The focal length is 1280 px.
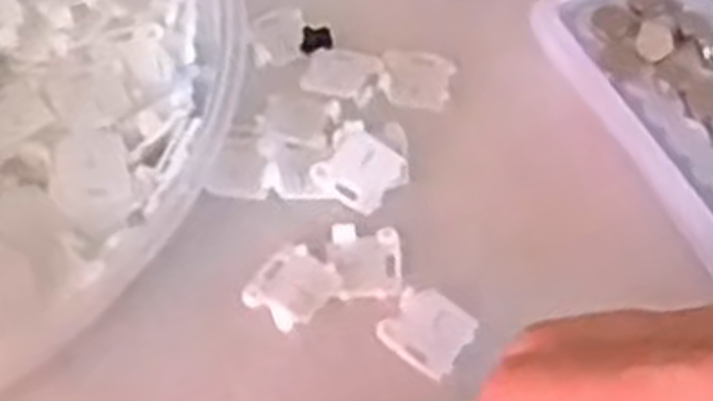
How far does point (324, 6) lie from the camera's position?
1.305 feet

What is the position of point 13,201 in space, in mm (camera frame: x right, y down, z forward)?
(-87, 0, 336)

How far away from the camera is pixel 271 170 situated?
0.358m

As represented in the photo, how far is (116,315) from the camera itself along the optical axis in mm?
346

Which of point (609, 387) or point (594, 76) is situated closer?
point (609, 387)

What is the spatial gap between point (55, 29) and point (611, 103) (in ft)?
0.519

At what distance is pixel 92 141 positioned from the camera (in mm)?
348

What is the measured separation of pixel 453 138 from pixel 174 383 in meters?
0.104

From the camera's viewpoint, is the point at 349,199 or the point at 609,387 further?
the point at 349,199

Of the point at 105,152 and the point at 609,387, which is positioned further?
the point at 105,152

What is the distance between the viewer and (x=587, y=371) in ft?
0.688

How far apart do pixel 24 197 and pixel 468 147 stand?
0.399 feet

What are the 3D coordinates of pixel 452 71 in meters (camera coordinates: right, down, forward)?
(0.029, -0.039, 0.381)

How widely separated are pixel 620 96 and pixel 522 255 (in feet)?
0.176

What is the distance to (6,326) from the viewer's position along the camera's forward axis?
1.031ft

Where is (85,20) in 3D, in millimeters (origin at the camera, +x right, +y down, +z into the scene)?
(-77, -51, 368)

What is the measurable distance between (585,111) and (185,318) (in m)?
0.127

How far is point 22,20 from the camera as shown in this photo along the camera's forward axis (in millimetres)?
366

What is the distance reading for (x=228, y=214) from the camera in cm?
35.6

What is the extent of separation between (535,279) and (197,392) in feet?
0.304

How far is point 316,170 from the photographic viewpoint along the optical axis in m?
0.360
